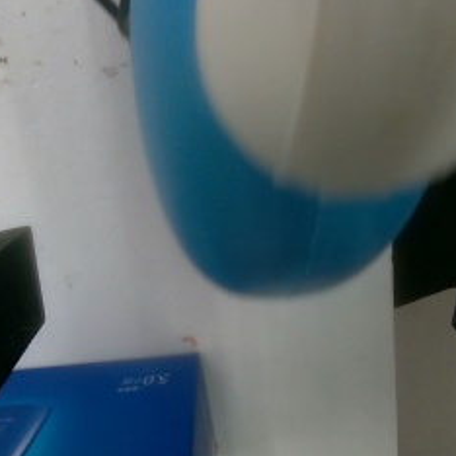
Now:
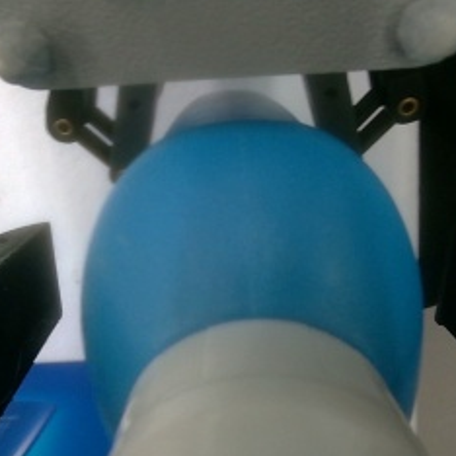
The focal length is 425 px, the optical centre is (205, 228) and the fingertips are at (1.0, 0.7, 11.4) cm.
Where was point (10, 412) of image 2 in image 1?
[3, 416]
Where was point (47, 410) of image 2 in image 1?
[43, 411]
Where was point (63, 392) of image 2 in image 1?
[58, 394]
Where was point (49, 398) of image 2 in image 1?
[45, 400]
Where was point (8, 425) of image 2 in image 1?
[5, 427]
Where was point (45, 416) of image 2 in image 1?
[42, 417]
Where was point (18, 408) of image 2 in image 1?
[13, 411]
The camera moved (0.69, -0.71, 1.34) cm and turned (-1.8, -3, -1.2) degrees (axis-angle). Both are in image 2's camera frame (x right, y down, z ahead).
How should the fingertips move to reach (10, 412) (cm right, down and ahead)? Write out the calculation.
In image 1: (3, 416)
Lens distortion: small
Without the rotation = (3, 416) rotated by (1.8, 3, 1.2) degrees = (28, 392)
Parallax in y = 392 − 412 = -20 px
Pixels from centre = 392 − 228 = 164 px
Depth = (focal length × move down − pixels from centre × move ahead) / parallax = (425 × (-0.71) − 164 × 1.34) / (-20) = (-301.75 − 219.76) / (-20) = -521.51 / (-20) = 26.1 cm
Right of the camera ≈ -12.1 cm
Down from the camera ≈ 11.4 cm
Offset = (right, down, depth) − fingertips = (-12.1, 11.4, 26.1) − (1.0, 0.7, 11.4) = (-13.1, 10.7, 14.7) cm
Between the fingers? no
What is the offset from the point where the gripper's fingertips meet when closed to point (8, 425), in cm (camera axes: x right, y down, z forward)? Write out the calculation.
In image 1: (5, 427)
Lens distortion: small
Without the rotation = (5, 427) rotated by (1.8, 3, 1.2) degrees = (30, 403)
Parallax in x = 30 − 8 = 22 px
Pixels from centre = 30 − 205 = -175 px
Depth = (focal length × move right − pixels from centre × move ahead) / parallax = (425 × 0.69 − (-175) × 1.34) / 22 = (293.25 − (-234.5)) / 22 = 527.75 / 22 = 24.0 cm
Right of the camera ≈ -11.2 cm
Down from the camera ≈ 11.3 cm
Offset = (right, down, depth) − fingertips = (-11.2, 11.3, 24.0) − (1.0, 0.7, 11.4) = (-12.2, 10.6, 12.6) cm
Between the fingers? no
